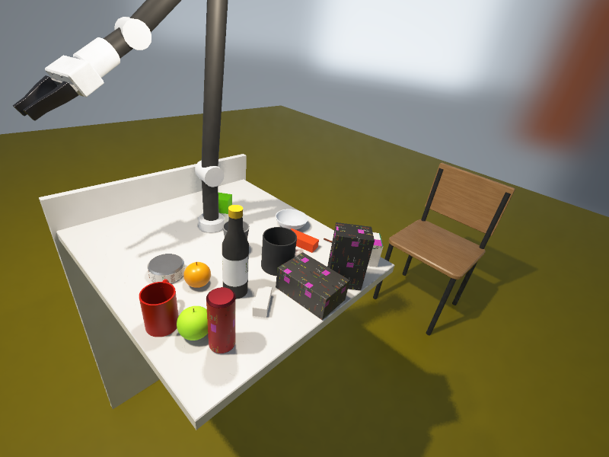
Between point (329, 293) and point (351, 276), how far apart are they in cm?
11.8

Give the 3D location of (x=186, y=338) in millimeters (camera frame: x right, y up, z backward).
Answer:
(-232, -217, -653)

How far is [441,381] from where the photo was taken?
1683mm

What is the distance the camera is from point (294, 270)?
79.9cm

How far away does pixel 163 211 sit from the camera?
42.59 inches

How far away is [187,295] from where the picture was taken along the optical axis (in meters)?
0.779

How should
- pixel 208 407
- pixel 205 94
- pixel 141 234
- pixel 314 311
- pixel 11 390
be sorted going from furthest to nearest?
pixel 11 390
pixel 141 234
pixel 205 94
pixel 314 311
pixel 208 407

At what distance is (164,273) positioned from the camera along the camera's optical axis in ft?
2.573

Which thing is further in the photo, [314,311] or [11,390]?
[11,390]

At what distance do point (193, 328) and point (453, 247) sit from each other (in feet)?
5.479

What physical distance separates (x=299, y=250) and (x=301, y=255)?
5.21 inches

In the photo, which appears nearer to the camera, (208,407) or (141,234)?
(208,407)

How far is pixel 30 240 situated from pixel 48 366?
1.152 m

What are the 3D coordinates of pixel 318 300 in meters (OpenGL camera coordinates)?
(0.032, -0.162, -0.745)

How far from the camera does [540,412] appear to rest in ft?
5.259

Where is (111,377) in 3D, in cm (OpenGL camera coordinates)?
(-76.4, -58.9, -130.9)

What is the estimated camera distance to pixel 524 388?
170.5 cm

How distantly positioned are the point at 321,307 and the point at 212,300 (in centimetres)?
26.0

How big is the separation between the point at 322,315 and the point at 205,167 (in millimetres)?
506

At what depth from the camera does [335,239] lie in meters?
0.795

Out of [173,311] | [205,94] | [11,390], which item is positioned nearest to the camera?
[173,311]

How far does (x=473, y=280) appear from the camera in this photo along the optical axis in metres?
2.436
